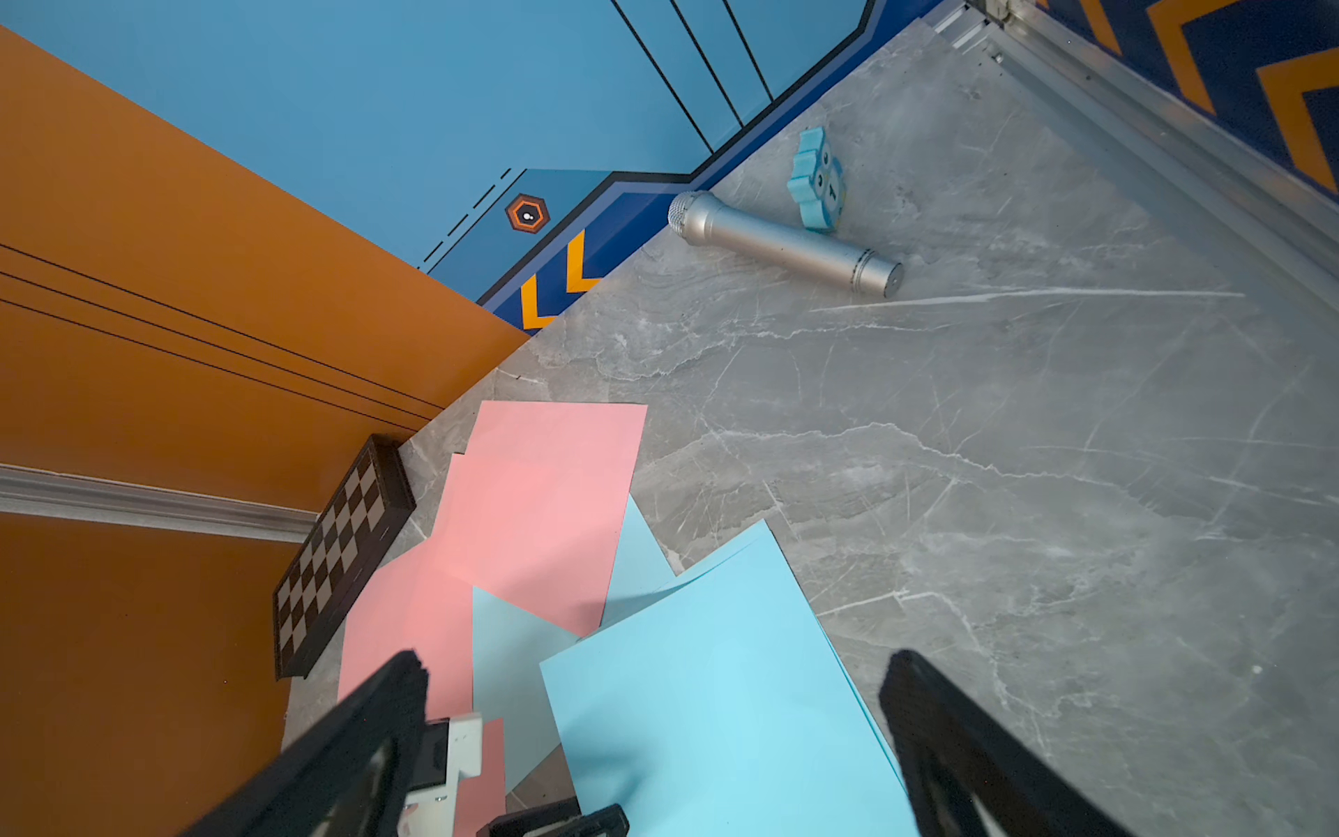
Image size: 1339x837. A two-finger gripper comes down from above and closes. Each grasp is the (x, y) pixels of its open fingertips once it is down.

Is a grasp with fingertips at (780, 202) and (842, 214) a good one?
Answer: Yes

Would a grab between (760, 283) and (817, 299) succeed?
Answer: No

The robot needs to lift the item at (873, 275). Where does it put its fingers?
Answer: [[743, 283], [784, 212]]

